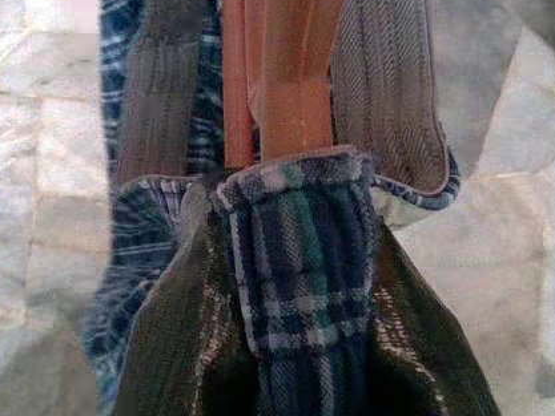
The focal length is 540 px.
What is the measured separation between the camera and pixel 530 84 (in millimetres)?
939

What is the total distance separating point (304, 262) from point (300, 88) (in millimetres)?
23

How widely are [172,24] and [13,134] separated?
69.8 cm

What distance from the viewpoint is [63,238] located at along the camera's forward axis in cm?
71.0

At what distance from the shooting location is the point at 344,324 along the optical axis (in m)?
0.063

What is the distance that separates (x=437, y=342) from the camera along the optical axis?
6.6 cm

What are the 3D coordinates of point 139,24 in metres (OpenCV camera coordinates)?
(-0.042, -0.056, 0.157)

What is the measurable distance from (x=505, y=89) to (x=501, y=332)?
1.309 ft

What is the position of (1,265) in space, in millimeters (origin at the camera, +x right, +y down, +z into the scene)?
(-365, 77, 684)

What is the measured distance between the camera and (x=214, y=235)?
67 mm

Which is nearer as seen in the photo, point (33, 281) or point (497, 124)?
point (33, 281)

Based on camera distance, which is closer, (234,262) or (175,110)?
(234,262)

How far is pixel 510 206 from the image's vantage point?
870 millimetres

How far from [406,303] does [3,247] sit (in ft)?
2.403

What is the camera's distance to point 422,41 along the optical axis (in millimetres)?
142

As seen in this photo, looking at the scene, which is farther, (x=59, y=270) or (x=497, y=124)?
(x=497, y=124)

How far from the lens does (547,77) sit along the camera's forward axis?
3.112ft
